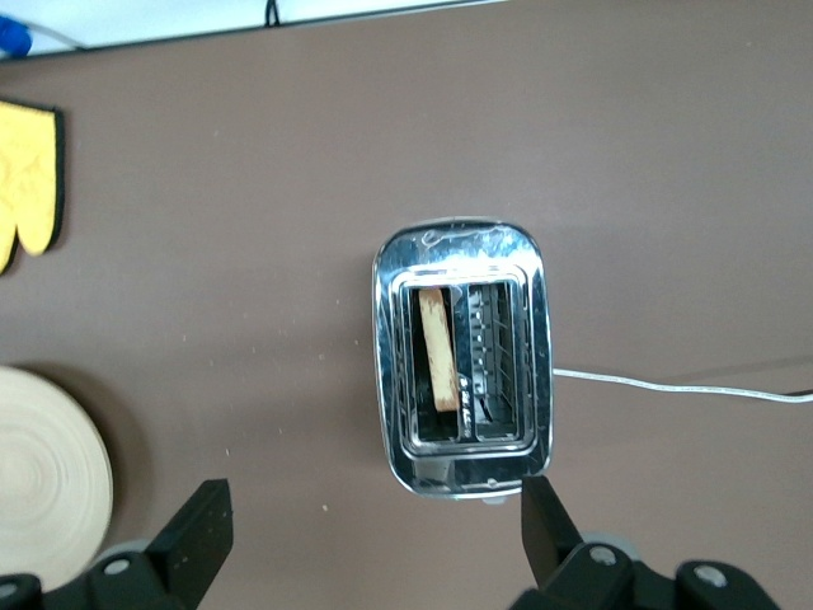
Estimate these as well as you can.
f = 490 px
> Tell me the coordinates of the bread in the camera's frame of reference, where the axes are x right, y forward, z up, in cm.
(2.7, 43.7, -3.6)
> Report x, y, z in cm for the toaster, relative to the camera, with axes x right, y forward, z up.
(4.7, 43.3, -4.9)
